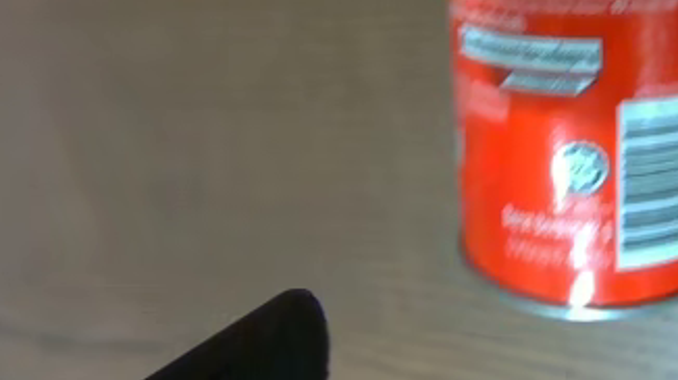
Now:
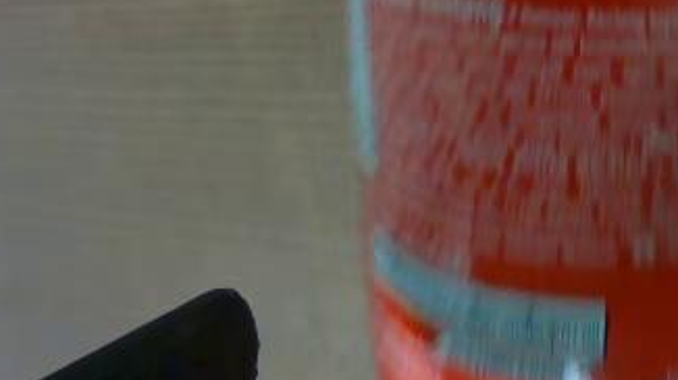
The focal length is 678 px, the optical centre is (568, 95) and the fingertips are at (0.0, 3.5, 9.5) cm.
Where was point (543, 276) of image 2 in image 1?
[565, 25]
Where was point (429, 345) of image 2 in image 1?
[500, 83]
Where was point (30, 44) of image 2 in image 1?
out of view
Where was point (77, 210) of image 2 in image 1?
[213, 115]
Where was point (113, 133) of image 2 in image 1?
[241, 47]
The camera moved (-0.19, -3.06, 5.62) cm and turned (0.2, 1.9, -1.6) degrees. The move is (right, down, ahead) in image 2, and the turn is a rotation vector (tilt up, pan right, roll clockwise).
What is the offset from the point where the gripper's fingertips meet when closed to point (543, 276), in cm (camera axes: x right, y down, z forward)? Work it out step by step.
In image 1: (565, 25)
Lens distortion: small
With the camera's turn undone = (565, 25) rotated by (-0.2, -1.9, 1.6) degrees = (544, 27)
Parallax in y = 27 − 276 = -249 px
Pixels from centre = 27 − 95 = -68 px
Depth = (focal length × move down − pixels from centre × move ahead) ÷ parallax = (678 × (-3.06) − (-68) × 5.62) ÷ (-249) = (-2074.68 − (-382.16)) ÷ (-249) = -1692.52 ÷ (-249) = 6.8 cm
Right of the camera = (x − centre x) × depth ÷ focal length = (543 − 568) × 6.8 ÷ 678 = -0.3 cm
Down from the camera = (y − centre y) × depth ÷ focal length = (276 − 95) × 6.8 ÷ 678 = 1.8 cm
Offset = (right, down, depth) − fingertips = (-0.3, 1.8, 6.8) − (0.0, 3.5, 9.5) = (-0.3, -1.7, -2.7) cm
Between the fingers? no
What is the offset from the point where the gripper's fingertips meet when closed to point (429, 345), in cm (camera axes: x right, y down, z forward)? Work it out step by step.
In image 1: (500, 83)
Lens distortion: small
With the camera's turn undone = (500, 83) rotated by (-0.2, -1.9, 1.6) degrees = (478, 83)
Parallax in y = 83 − 345 = -262 px
Pixels from centre = 83 − 95 = -12 px
Depth = (focal length × move down − pixels from centre × move ahead) ÷ parallax = (678 × (-3.06) − (-12) × 5.62) ÷ (-262) = (-2074.68 − (-67.44)) ÷ (-262) = -2007.24 ÷ (-262) = 7.7 cm
Right of the camera = (x − centre x) × depth ÷ focal length = (429 − 568) × 7.7 ÷ 678 = -1.6 cm
Down from the camera = (y − centre y) × depth ÷ focal length = (345 − 95) × 7.7 ÷ 678 = 2.8 cm
Offset = (right, down, depth) − fingertips = (-1.6, 2.8, 7.7) − (0.0, 3.5, 9.5) = (-1.6, -0.7, -1.8) cm
Between the fingers? maybe
